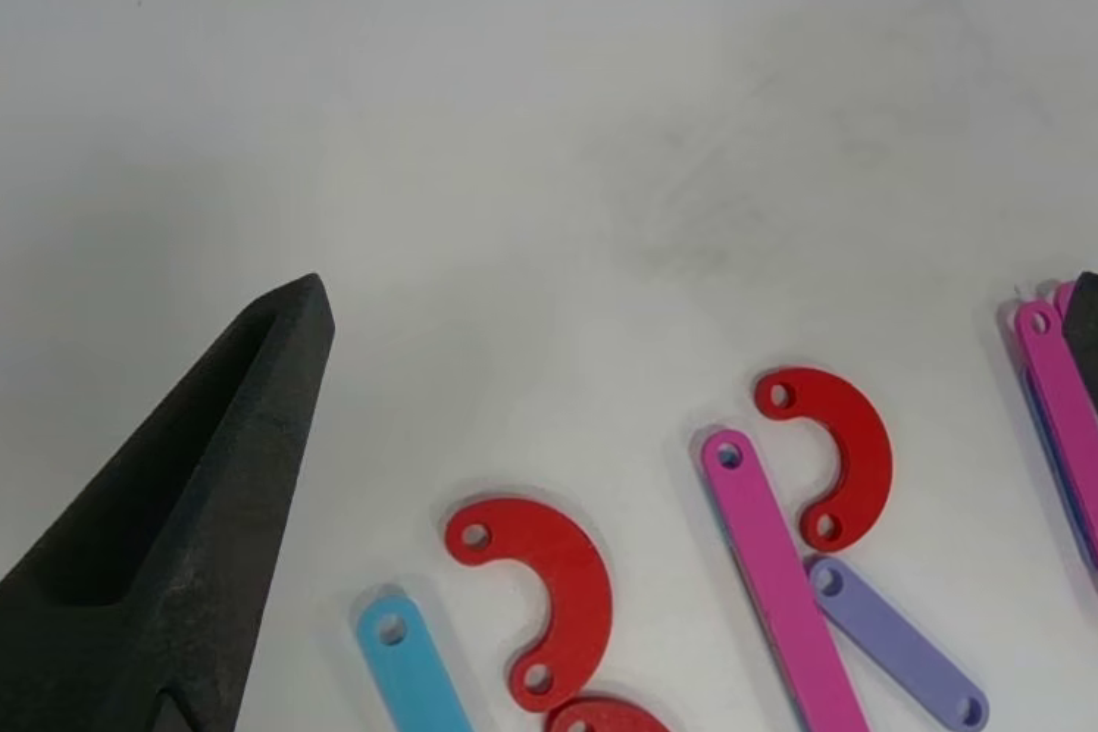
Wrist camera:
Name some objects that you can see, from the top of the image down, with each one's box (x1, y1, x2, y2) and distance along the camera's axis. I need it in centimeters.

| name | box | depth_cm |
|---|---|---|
| red curved plastic piece | [754, 367, 892, 553] | 35.0 |
| red curved plastic piece | [444, 497, 611, 713] | 31.1 |

